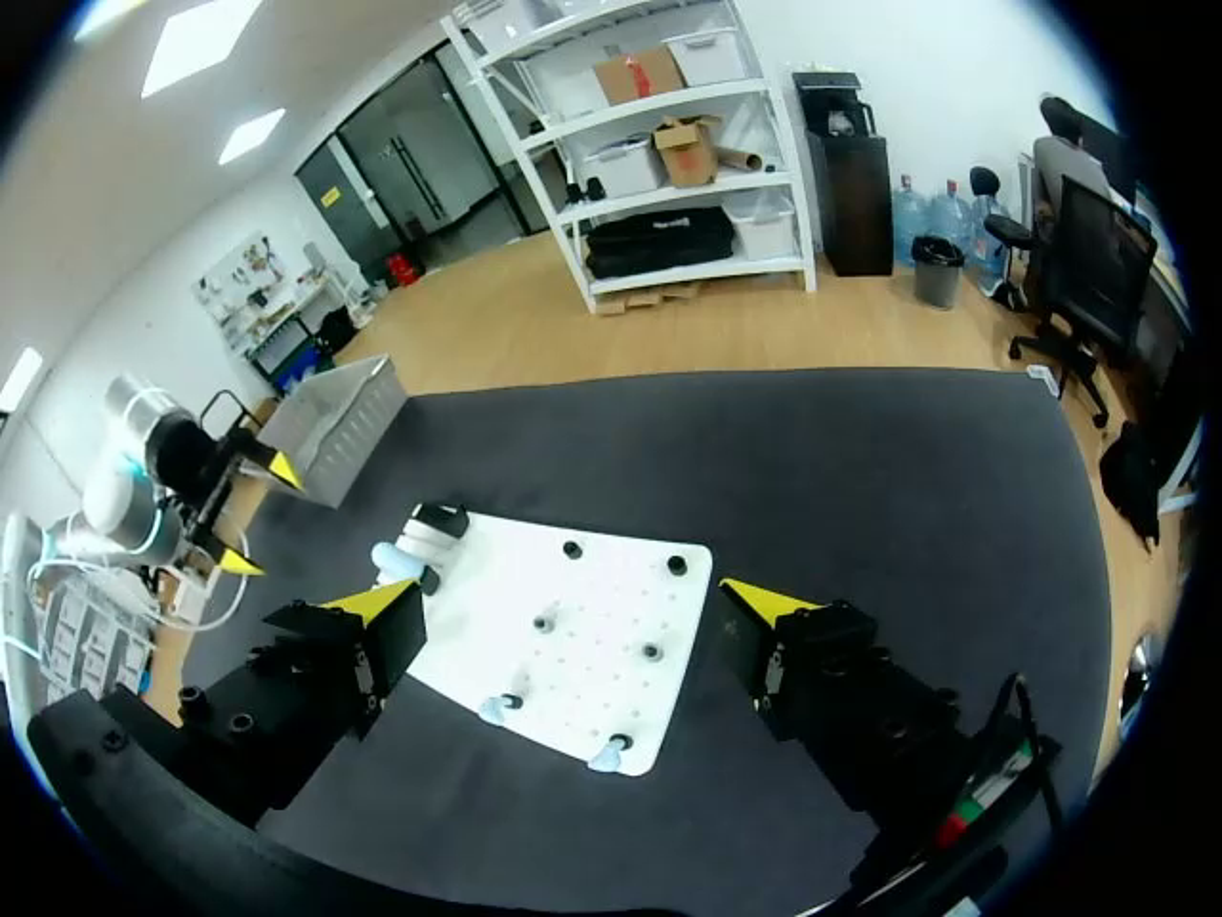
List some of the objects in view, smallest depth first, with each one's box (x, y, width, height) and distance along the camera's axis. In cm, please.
- white perforated board: [409, 512, 303, 264]; 25.2 cm
- white storage box: [258, 355, 149, 153]; 51.7 cm
- cardboard box: [653, 117, 67, 70]; 120.4 cm
- white storage box: [584, 134, 82, 63]; 138.9 cm
- white storage box: [722, 191, 76, 69]; 145.5 cm
- black bag: [586, 206, 147, 73]; 178.3 cm
- black bag: [317, 308, 40, 47]; 369.8 cm

